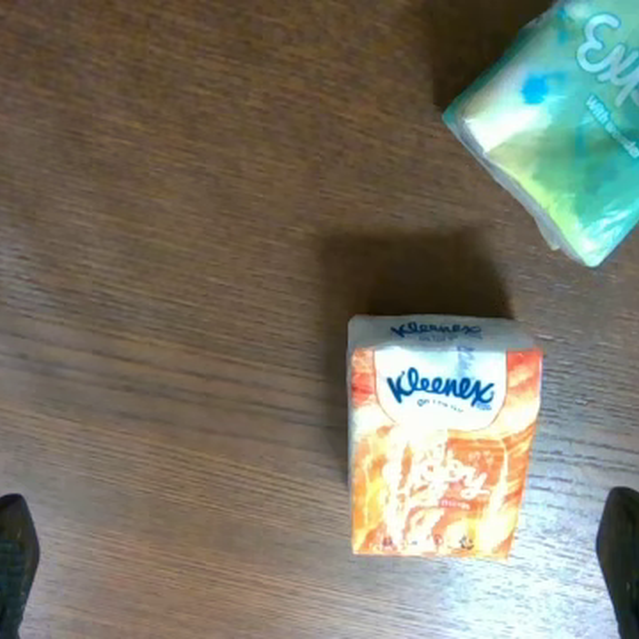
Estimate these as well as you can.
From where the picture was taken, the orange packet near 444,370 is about 0.155 m away.
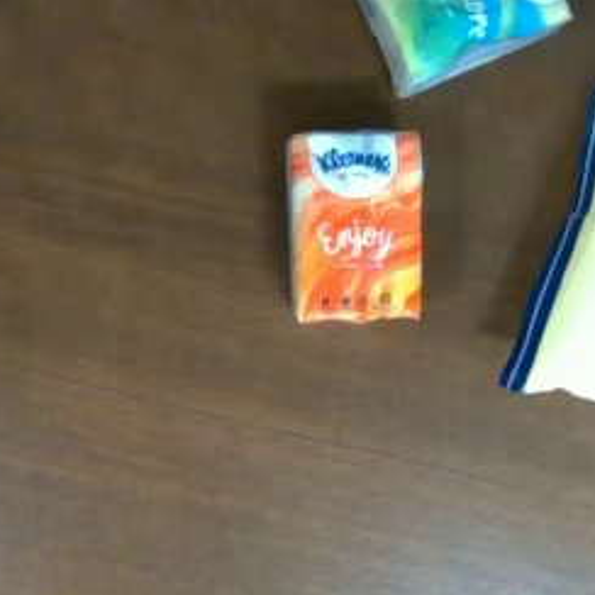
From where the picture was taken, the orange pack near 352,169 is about 0.308 m away.
